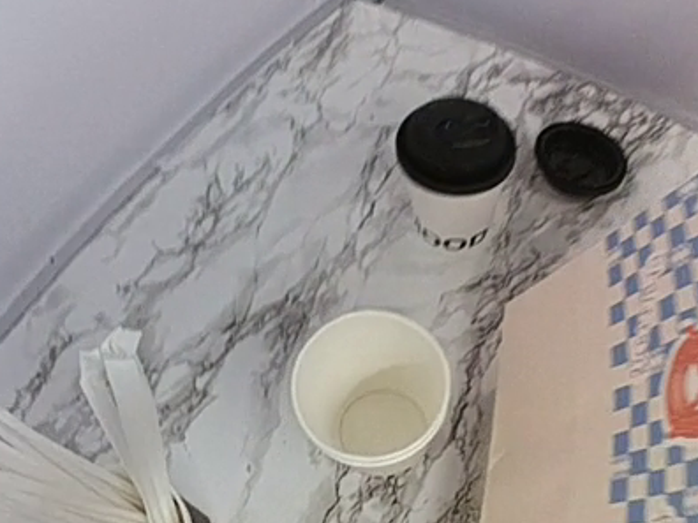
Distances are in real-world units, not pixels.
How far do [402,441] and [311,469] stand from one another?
71mm

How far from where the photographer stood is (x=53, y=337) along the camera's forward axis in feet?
1.67

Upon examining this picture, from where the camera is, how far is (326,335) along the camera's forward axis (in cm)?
34.4

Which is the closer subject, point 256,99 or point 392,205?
point 392,205

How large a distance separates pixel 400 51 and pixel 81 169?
373 millimetres

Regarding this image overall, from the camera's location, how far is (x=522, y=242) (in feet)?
1.64

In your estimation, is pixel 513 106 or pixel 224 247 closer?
pixel 224 247

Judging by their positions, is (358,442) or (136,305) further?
(136,305)

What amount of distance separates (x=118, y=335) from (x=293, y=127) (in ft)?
1.28

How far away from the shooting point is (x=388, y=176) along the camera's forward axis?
0.56 meters

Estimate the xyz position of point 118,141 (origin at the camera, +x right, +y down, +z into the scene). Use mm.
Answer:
(-240, -124, 582)

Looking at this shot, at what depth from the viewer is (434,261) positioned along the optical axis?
0.50 meters

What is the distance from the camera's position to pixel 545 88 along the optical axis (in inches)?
23.49

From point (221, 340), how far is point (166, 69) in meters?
0.30

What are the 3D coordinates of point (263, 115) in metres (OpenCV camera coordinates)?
(-0.092, -0.156, 0.622)

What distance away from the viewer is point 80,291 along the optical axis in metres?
0.53

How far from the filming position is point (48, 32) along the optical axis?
0.45 metres
